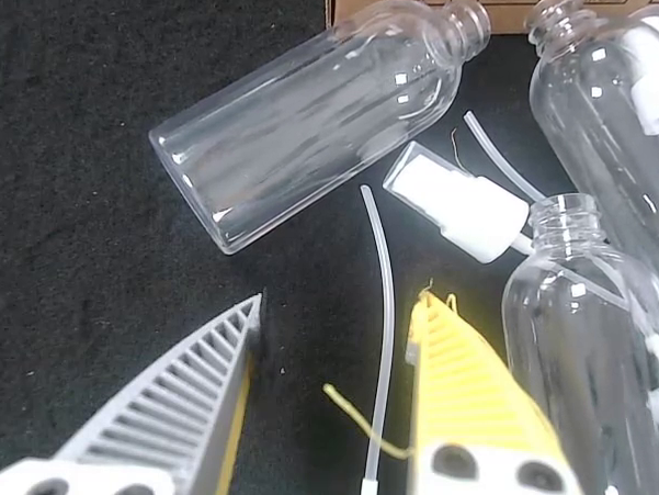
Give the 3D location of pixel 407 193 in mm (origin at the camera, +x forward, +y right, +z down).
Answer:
(155, 24, -17)

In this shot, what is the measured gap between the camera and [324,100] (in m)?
0.144

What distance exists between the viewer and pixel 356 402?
0.505 feet

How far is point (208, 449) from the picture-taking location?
3.40 inches

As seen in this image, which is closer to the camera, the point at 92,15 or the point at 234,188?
the point at 234,188

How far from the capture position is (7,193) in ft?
0.575

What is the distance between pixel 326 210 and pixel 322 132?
36 millimetres

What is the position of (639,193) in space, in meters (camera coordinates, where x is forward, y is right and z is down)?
(0.149, 0.091, -0.016)

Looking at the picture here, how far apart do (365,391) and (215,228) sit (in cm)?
6.8

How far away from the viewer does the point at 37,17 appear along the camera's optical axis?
0.639ft

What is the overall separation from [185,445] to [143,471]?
1.2 cm

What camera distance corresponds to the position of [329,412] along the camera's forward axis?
0.502 feet

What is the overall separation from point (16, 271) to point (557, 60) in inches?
7.57

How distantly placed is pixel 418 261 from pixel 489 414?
80 mm

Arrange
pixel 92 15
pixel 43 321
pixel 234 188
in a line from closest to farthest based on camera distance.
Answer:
pixel 234 188 < pixel 43 321 < pixel 92 15

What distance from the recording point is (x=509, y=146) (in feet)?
0.594

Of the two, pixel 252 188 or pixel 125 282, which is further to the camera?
pixel 125 282

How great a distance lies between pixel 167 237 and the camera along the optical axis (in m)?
0.170

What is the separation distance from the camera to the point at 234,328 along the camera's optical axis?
0.380 feet

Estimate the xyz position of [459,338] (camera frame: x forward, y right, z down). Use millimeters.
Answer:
(115, 30, 21)

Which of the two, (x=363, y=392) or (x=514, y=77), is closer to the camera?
(x=363, y=392)

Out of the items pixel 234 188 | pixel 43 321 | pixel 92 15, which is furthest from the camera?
pixel 92 15

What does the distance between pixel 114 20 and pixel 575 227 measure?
0.606 feet
